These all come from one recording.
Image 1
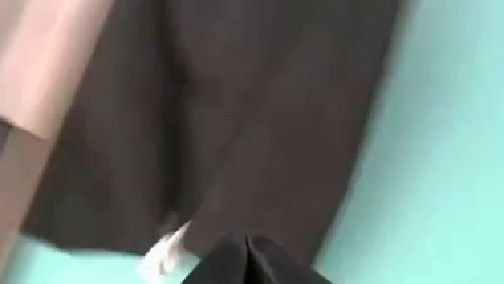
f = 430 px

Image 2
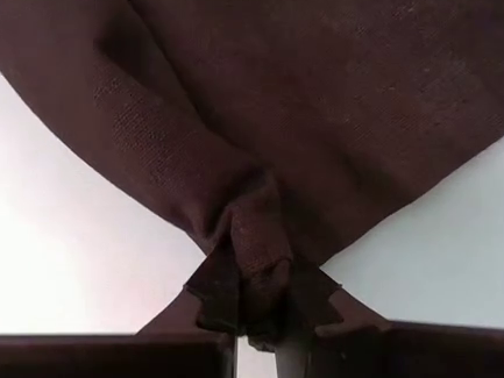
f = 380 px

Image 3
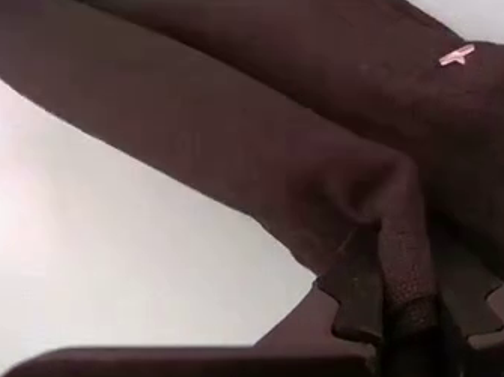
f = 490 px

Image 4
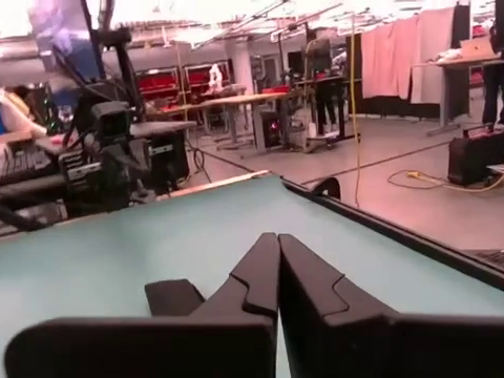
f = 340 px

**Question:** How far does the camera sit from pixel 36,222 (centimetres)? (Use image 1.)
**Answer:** Around 36.9 centimeters.

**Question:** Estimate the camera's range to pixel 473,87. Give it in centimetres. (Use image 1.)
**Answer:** Around 35.7 centimeters.

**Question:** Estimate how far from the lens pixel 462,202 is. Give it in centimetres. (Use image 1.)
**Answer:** Around 33.5 centimeters.

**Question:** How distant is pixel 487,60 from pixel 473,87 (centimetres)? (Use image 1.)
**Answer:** Around 2.3 centimeters.

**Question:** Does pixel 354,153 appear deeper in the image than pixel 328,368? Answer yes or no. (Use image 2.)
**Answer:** Yes.

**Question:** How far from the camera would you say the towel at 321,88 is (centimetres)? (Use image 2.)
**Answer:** Around 13.2 centimeters.

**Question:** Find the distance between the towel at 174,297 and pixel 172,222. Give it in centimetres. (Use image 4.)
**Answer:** Around 24.6 centimeters.

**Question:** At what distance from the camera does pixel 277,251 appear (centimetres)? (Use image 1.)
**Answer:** Around 9.2 centimeters.

